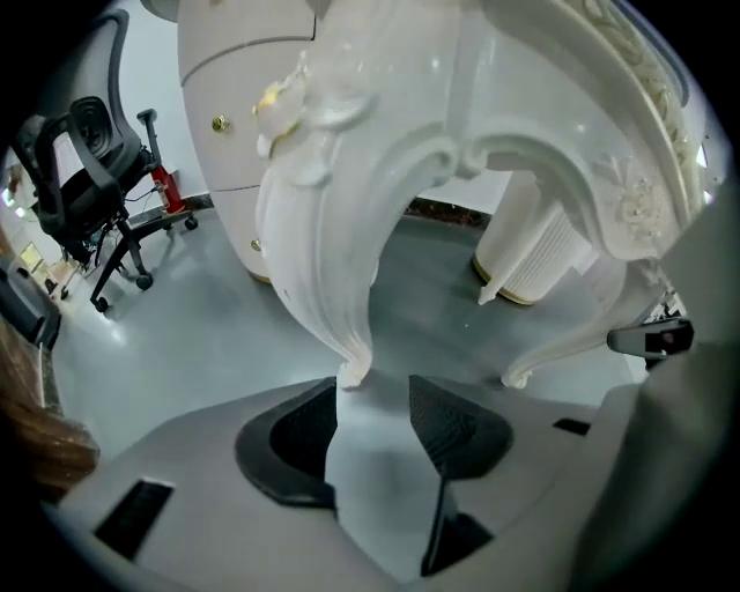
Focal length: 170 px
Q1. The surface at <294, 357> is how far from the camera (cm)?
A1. 32.6

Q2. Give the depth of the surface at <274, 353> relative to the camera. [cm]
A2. 32.7

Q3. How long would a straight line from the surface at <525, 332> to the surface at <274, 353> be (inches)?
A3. 24.2

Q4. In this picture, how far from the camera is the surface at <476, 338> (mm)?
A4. 361

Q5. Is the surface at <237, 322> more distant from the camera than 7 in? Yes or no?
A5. yes

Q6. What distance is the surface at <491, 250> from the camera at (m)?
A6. 0.396

